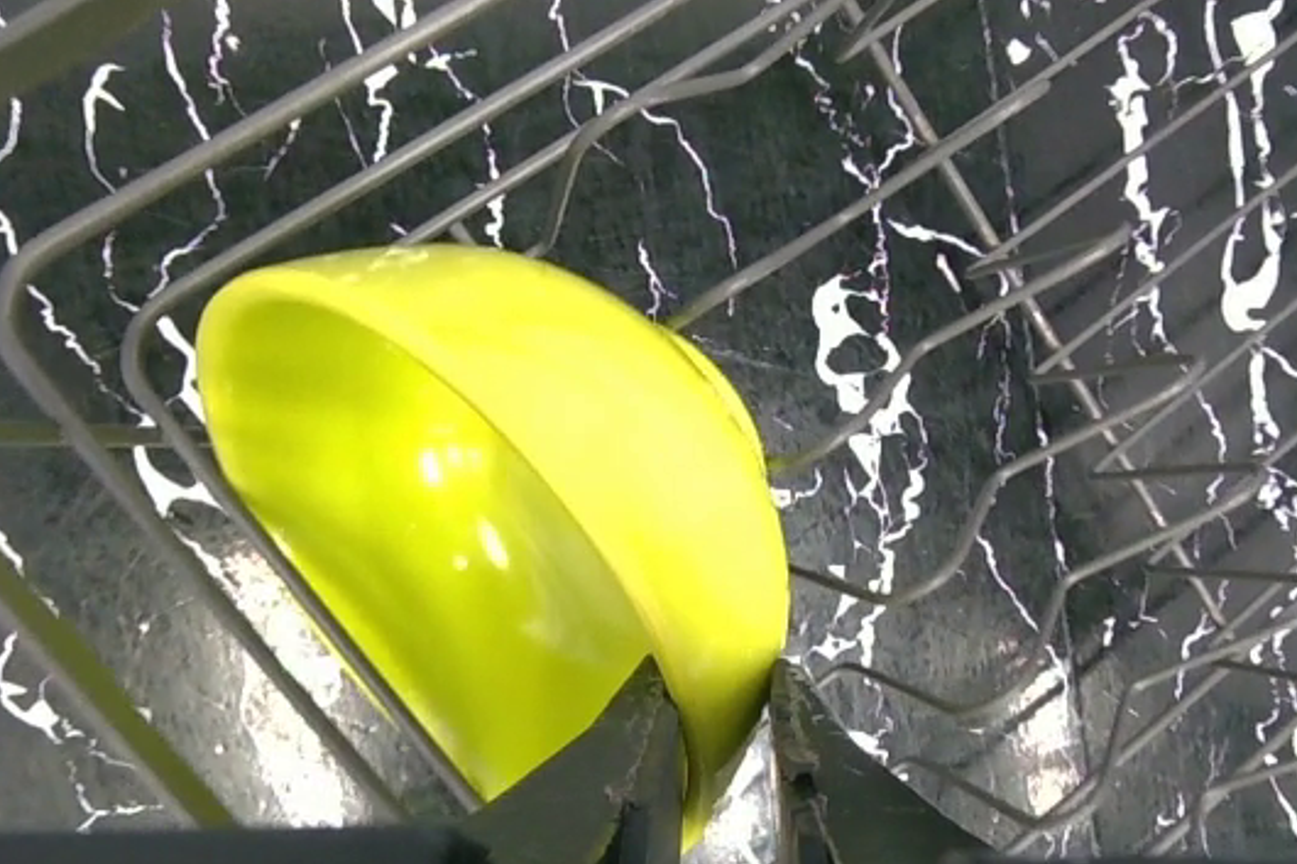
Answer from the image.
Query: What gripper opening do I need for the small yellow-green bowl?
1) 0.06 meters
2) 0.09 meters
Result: 2
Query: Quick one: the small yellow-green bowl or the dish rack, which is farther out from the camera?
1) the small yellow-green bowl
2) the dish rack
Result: 2
